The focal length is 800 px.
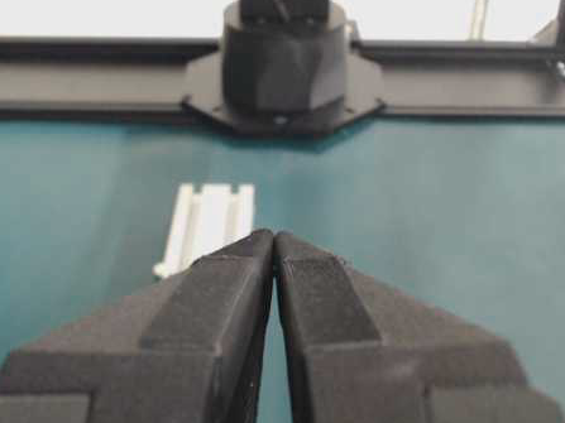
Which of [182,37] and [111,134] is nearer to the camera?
[111,134]

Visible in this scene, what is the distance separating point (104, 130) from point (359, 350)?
0.742 meters

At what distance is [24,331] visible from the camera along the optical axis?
551mm

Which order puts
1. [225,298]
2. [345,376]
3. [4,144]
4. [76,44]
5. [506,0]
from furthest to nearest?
[506,0]
[76,44]
[4,144]
[225,298]
[345,376]

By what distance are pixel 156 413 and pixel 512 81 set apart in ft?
2.919

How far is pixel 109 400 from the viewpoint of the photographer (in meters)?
0.088

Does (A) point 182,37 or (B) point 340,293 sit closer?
(B) point 340,293

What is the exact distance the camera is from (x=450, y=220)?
2.193ft

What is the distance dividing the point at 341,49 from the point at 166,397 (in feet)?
2.430

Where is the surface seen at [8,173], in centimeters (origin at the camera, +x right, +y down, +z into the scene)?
(-25.0, -3.5, 73.7)

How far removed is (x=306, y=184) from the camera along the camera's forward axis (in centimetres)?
71.9

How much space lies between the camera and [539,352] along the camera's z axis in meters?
0.532

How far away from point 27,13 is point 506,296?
38.76 inches

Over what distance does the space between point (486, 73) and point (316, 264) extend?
0.850 meters

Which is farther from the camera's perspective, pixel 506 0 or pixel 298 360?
pixel 506 0

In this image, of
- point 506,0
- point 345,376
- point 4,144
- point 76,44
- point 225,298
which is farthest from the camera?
point 506,0

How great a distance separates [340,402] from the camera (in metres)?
0.089

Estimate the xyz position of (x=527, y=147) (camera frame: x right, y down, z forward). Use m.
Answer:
(0.239, -0.063, 0.779)

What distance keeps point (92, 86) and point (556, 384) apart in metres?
0.605

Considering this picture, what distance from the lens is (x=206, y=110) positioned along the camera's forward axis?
810 mm

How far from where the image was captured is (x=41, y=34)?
1004 millimetres

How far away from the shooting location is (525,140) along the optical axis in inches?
31.09

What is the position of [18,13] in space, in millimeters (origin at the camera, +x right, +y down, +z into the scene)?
(-421, -317, 1288)
